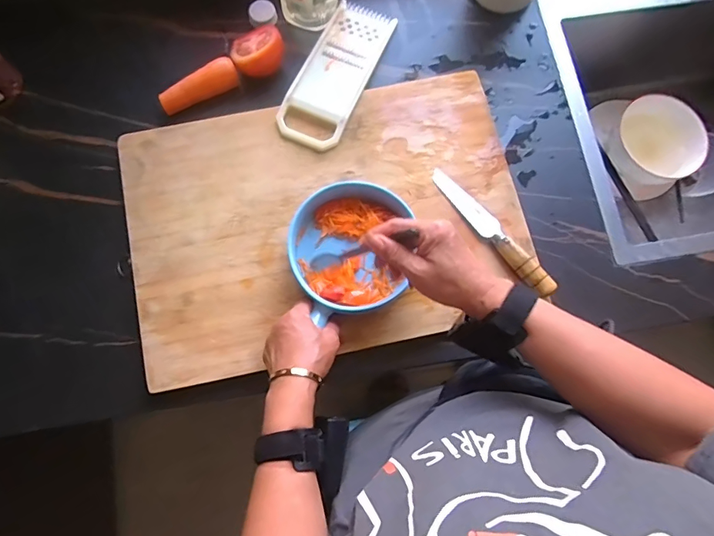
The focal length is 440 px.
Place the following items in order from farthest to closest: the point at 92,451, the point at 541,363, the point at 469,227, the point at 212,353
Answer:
the point at 92,451, the point at 469,227, the point at 212,353, the point at 541,363

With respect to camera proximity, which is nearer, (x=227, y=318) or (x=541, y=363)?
(x=541, y=363)

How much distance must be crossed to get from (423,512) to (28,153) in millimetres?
643

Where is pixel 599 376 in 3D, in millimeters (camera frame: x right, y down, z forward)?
(199, 90, 369)

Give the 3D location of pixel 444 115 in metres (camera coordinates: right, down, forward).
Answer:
(0.117, -0.205, 0.607)

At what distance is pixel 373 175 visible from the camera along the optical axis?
1.906ft

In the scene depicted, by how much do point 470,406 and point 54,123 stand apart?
2.091 feet

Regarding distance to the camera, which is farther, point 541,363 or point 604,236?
point 604,236

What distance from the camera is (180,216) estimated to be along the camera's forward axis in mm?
547

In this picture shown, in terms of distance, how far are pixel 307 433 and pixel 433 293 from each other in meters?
0.173

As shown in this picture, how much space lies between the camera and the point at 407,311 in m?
0.538

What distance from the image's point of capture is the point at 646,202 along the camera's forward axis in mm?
834

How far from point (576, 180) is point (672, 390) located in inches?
13.67

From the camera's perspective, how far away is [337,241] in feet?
1.765

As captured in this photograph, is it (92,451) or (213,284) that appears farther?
(92,451)

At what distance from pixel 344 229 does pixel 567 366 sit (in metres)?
0.281

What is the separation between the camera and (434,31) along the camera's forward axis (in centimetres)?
67.7

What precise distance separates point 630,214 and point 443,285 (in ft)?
1.823

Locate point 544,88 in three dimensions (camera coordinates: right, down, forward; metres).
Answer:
(0.265, -0.253, 0.648)

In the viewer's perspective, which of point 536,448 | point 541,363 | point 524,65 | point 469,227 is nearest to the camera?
point 536,448

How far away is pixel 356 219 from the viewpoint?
0.530 m

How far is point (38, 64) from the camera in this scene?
1.910 ft

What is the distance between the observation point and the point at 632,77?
862 millimetres
